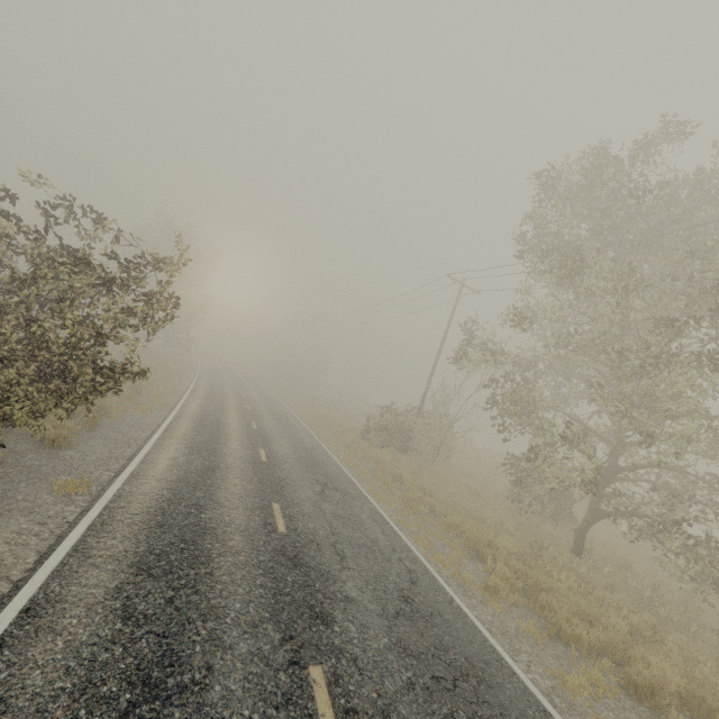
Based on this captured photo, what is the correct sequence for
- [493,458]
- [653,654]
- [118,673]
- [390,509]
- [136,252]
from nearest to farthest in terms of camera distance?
[118,673]
[653,654]
[390,509]
[493,458]
[136,252]

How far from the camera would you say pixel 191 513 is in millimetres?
7633

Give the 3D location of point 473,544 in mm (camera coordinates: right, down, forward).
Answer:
(3524, 5711, 11109)

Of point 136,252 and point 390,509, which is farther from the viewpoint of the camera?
point 136,252

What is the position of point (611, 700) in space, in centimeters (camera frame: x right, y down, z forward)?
(431, 583, 614)

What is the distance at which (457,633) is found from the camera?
637cm

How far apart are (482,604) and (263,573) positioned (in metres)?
5.03

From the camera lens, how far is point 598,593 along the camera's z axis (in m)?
10.0

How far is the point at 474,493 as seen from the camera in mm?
17406

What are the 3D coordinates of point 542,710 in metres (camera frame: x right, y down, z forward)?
(2.65, 5.09, 5.21)

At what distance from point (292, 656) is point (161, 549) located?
298 centimetres

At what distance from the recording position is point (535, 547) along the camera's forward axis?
447 inches

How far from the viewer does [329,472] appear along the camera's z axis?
549 inches

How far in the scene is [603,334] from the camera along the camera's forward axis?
38.2 feet

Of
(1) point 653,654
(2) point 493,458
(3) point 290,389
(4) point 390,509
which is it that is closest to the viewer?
(1) point 653,654

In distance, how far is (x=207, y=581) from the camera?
18.6 ft

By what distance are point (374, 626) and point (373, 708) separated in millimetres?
1479

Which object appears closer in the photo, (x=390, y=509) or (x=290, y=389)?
(x=390, y=509)

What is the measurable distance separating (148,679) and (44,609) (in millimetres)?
1736

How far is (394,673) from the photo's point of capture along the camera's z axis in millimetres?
4945

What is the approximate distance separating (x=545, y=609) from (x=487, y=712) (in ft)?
14.9

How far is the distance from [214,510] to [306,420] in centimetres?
1817
